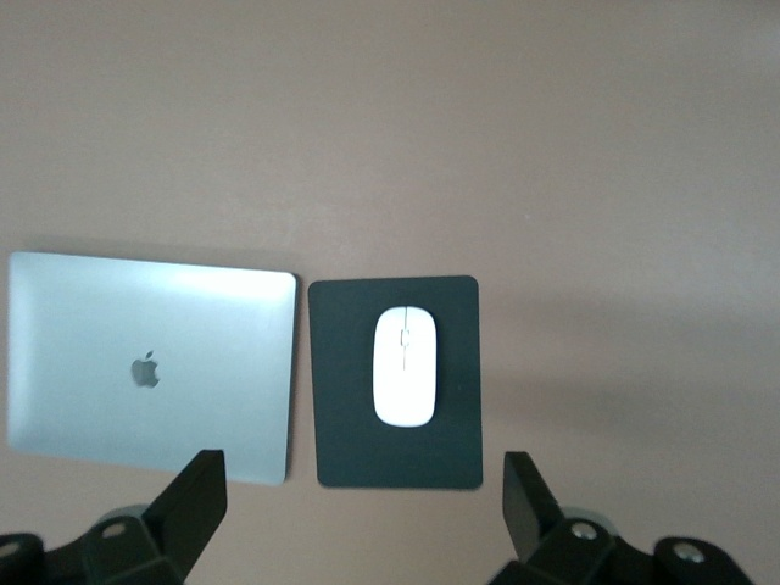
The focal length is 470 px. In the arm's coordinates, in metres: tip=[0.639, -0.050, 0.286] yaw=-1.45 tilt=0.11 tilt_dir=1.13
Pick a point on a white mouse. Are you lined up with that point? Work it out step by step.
White mouse: at (405, 338)
Spot straight below the gripper: (411, 356)
Error right in the picture ≈ -0.005 m
Error up in the picture ≈ 0.017 m
Picture right, in the arm's axes = (cos(yaw), sin(yaw)) = (cos(-1.45), sin(-1.45)) = (0.121, -0.993)
Picture up, in the arm's axes = (-sin(yaw), cos(yaw)) = (0.993, 0.121)
Move = error right × picture right + error up × picture up = -0.005 × (0.121, -0.993) + 0.017 × (0.993, 0.121) = (0.016, 0.007) m
Goal = tip + move = (0.639, -0.050) + (0.016, 0.007) = (0.655, -0.043) m
Length of the move = √(0.016² + 0.007²) = 0.017 m
Lined up (within 0.02 m)? 0.017 < 0.02, so yes
